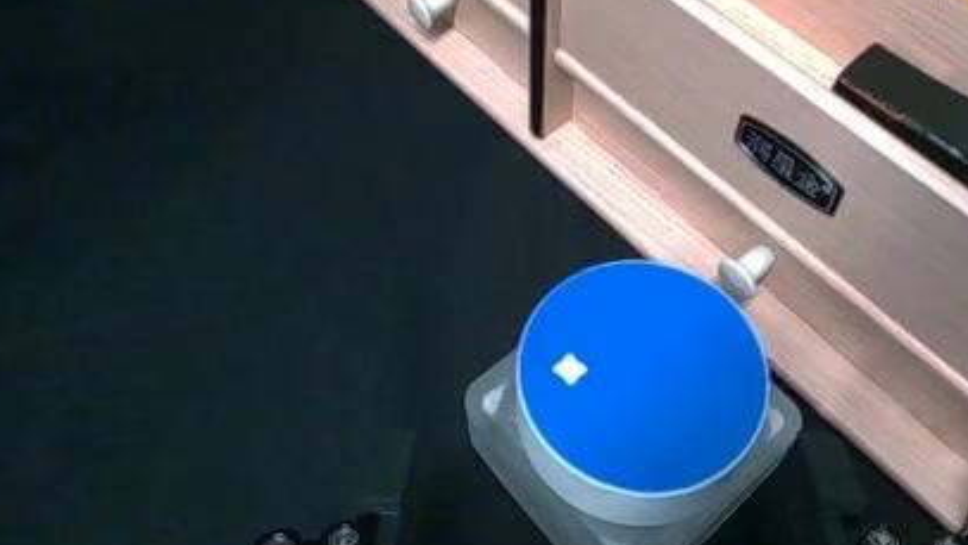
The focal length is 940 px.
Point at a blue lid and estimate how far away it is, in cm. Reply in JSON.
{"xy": [640, 362], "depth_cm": 19.9}
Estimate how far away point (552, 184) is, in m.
0.294
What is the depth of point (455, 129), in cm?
30.6
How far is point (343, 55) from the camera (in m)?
0.324
